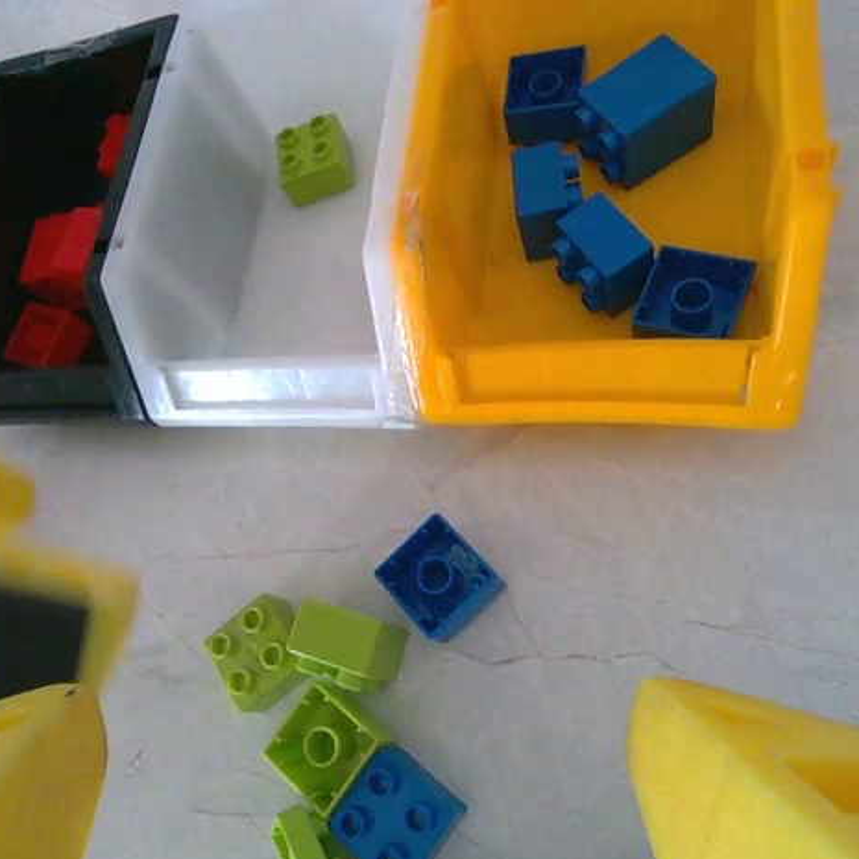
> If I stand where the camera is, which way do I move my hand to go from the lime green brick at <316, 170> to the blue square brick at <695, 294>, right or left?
Right.
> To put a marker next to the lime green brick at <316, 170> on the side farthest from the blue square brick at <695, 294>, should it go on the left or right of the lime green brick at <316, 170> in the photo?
Left.
